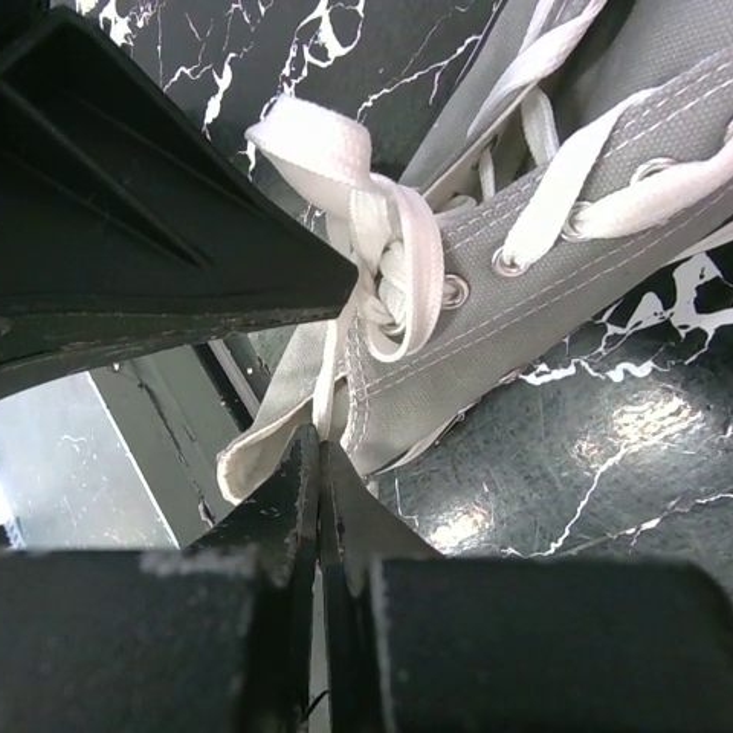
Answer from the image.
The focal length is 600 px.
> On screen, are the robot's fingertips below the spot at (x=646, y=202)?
Yes.
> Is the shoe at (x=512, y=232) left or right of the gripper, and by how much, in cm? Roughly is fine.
Right 4 centimetres.
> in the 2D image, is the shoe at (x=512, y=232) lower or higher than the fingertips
Higher.
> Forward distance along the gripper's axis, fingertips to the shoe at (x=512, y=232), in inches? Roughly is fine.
1 inch.
